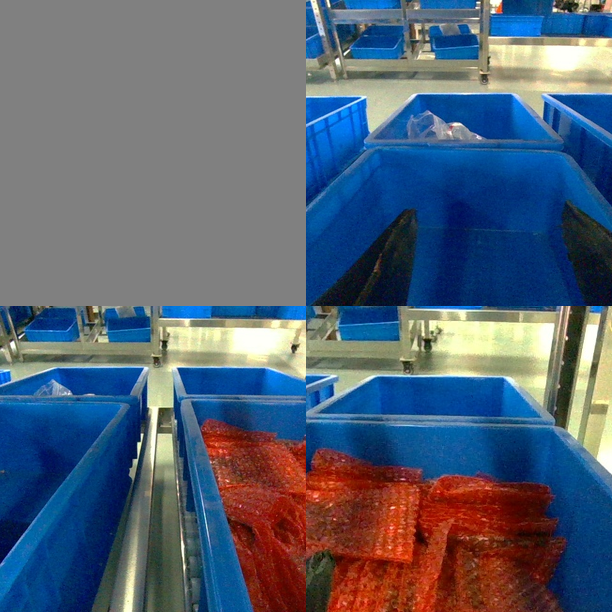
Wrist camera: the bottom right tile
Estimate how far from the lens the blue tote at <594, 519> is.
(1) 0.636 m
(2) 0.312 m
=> (2) 0.312 m
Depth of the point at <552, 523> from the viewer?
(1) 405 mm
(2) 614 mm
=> (1) 405 mm
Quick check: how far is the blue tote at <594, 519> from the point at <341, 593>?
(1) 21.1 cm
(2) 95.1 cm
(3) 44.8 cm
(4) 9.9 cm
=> (1) 21.1 cm
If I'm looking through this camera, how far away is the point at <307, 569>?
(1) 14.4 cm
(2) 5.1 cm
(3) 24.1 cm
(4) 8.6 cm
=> (4) 8.6 cm
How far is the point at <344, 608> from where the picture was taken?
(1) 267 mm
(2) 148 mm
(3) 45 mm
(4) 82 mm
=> (1) 267 mm
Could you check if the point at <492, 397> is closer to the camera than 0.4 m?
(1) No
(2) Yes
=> (1) No
